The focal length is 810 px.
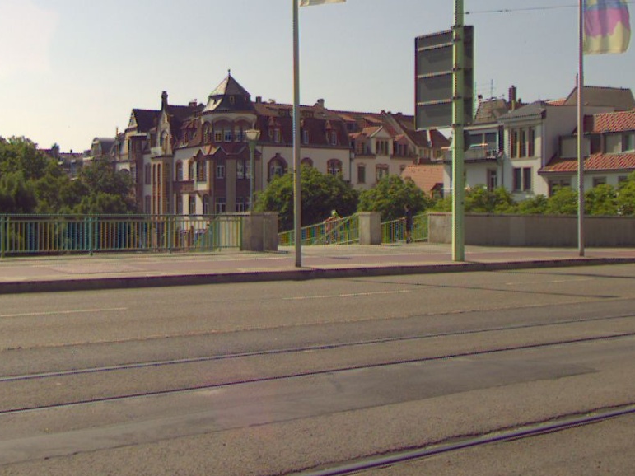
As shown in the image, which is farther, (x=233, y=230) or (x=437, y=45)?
(x=233, y=230)

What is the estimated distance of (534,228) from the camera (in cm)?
3242

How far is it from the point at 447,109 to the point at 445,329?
1399 centimetres

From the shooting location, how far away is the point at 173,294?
43.2 feet

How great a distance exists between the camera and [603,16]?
1038 inches

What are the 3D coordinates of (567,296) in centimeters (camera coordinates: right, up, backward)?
(364, -82, -1323)

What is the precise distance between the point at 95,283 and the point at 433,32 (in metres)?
13.0

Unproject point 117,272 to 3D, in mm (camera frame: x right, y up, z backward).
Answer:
(-3934, -667, -15590)

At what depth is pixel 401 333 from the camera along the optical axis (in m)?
9.25

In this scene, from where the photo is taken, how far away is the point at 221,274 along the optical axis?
56.5 ft

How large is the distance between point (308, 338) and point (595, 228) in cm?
2799

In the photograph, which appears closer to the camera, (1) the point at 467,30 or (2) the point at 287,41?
(2) the point at 287,41

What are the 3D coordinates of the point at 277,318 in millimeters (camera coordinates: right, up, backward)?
(-537, -990, -10602)

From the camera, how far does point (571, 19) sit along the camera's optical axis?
2639cm

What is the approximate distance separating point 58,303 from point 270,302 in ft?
10.3

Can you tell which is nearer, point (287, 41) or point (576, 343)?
point (576, 343)

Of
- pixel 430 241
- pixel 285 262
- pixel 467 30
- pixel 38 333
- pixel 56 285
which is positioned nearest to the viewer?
pixel 38 333

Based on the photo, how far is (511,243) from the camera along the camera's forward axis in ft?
92.0

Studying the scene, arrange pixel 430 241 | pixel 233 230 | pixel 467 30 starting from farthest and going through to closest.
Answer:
1. pixel 430 241
2. pixel 233 230
3. pixel 467 30

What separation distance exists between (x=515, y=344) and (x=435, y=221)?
2225 cm

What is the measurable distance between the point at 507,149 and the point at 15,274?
5817cm

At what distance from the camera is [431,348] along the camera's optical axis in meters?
8.36

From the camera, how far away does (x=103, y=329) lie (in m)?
9.11
